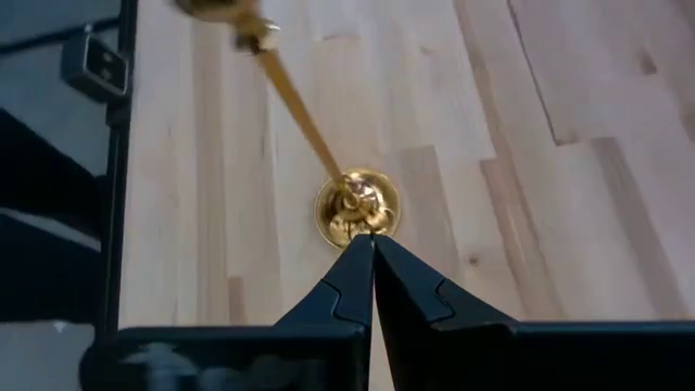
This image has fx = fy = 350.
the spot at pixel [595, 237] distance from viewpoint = 24.1 centimetres.
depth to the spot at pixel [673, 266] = 22.8 centimetres.
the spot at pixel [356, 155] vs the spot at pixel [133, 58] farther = The spot at pixel [133, 58].
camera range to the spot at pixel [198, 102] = 33.0 centimetres.
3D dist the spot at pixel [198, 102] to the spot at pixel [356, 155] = 16.3 centimetres.
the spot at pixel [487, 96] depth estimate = 28.3 centimetres.
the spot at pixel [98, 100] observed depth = 32.4 centimetres.
